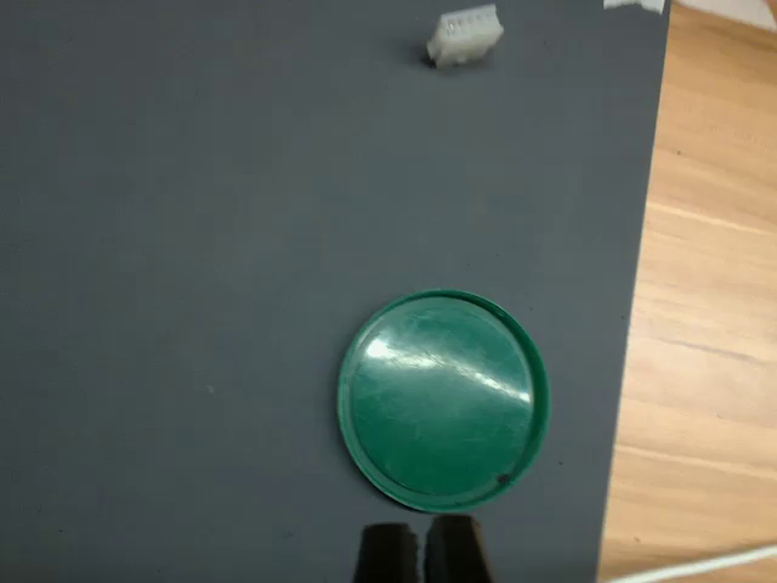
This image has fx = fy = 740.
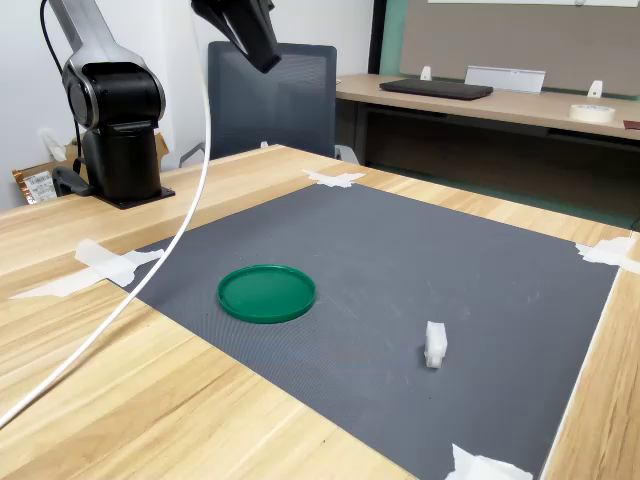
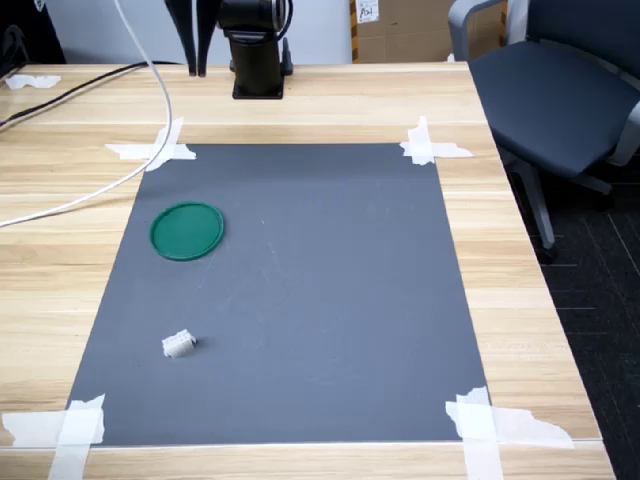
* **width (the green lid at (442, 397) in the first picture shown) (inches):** 3.4
